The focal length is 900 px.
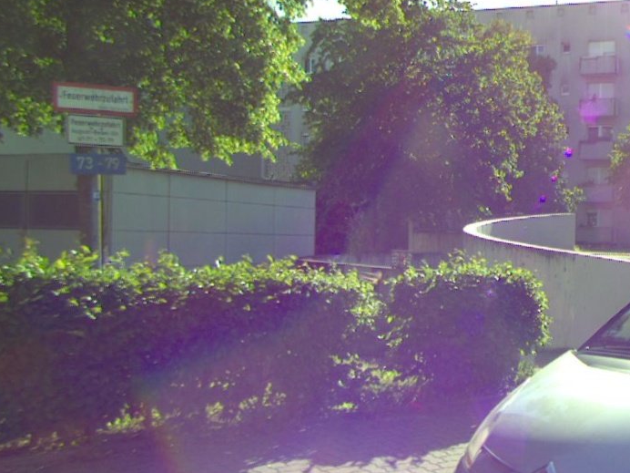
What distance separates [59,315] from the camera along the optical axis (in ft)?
20.0

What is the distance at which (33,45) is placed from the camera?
34.0 feet

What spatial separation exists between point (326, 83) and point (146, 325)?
68.4 feet

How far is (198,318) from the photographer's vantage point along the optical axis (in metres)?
6.55

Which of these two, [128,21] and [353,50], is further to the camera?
[353,50]

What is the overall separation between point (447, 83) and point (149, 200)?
14.2 m

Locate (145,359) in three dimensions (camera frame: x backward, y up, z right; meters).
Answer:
(-6.38, -0.78, -1.08)

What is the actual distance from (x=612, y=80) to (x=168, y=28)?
53693mm

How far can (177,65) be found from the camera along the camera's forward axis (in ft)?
30.9

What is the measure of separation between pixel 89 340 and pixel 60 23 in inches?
206

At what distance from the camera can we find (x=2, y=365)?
19.8 ft

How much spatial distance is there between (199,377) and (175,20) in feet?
14.4

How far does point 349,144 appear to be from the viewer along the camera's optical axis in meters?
25.8

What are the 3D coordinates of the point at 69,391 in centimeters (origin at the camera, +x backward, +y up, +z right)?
(-621, -95, -150)

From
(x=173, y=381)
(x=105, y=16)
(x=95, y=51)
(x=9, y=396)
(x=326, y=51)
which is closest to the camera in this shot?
(x=9, y=396)

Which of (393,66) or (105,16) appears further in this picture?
(393,66)

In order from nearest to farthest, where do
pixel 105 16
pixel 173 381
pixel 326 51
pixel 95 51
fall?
pixel 173 381 → pixel 95 51 → pixel 105 16 → pixel 326 51

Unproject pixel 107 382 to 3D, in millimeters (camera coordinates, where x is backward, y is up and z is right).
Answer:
(-6283, -912, -1290)

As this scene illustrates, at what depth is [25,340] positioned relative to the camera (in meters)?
6.04

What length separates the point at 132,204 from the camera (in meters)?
15.0

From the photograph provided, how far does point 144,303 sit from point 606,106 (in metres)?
55.3

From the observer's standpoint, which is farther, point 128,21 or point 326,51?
point 326,51

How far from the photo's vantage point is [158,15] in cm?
952
